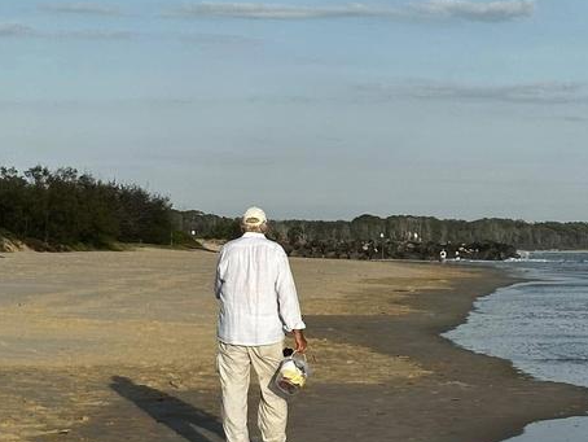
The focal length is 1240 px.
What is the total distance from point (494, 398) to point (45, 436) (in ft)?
18.7

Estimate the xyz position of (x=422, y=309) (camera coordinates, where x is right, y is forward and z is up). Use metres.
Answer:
(3.43, 33.11, -2.35)

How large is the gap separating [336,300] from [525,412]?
72.3ft

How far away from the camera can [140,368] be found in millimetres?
16162

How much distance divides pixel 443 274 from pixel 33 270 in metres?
30.0

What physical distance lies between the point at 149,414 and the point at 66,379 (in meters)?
2.75

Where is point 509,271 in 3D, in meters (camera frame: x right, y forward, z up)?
(13.59, 78.55, -3.19)

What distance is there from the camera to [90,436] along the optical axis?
36.2 feet

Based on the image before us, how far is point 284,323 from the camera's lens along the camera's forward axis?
1023cm

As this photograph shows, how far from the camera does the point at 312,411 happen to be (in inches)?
509

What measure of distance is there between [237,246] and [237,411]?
4.43 feet

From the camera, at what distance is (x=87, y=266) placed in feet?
163

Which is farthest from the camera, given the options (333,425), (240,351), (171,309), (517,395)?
(171,309)

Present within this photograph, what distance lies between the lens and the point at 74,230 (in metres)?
77.3

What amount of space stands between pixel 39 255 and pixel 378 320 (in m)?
36.7

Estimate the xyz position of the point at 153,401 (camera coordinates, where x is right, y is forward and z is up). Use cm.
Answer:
(-152, 1337, -194)

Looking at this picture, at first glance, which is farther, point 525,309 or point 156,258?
point 156,258

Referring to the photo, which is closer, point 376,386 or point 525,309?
point 376,386

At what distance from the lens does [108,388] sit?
560 inches

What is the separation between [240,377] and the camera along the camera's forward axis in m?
10.2

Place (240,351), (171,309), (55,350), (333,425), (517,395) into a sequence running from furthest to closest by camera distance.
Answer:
1. (171,309)
2. (55,350)
3. (517,395)
4. (333,425)
5. (240,351)

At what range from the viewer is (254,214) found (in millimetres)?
10310

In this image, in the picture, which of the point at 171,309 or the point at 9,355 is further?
the point at 171,309
